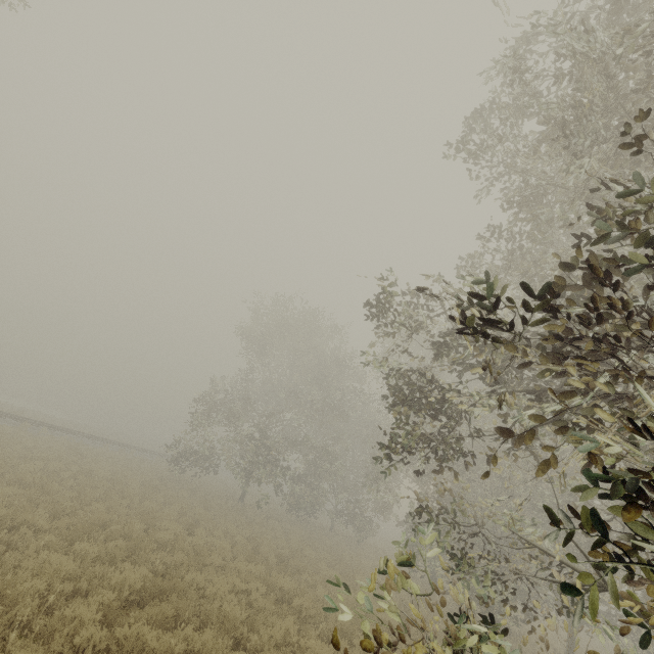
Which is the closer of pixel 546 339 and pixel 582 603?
pixel 582 603

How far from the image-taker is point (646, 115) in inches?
90.3

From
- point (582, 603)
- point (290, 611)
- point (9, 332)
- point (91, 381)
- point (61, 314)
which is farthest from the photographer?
point (91, 381)

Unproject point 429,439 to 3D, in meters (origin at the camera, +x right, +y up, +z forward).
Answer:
(2.16, -2.37, 6.86)

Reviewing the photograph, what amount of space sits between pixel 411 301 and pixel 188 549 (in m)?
10.9

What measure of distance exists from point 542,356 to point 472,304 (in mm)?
784

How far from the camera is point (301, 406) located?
2456 centimetres

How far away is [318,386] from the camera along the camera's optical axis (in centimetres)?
2378

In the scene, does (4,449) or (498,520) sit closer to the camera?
(498,520)

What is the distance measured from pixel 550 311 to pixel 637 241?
2.21ft

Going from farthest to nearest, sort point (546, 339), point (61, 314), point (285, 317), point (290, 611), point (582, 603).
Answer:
point (61, 314), point (285, 317), point (290, 611), point (546, 339), point (582, 603)

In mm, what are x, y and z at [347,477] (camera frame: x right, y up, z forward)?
(1991, -14325, 31078)

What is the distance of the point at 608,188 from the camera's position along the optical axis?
10.3 feet

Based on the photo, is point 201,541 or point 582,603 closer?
point 582,603

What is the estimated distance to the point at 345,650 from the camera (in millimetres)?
2074

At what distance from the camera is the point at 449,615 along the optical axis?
370 cm

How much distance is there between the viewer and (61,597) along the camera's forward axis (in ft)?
20.6

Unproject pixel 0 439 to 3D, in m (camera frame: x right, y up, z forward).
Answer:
(-17.29, -5.98, 17.31)

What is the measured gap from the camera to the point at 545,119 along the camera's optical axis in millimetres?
6195

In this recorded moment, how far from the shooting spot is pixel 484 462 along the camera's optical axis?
727 inches
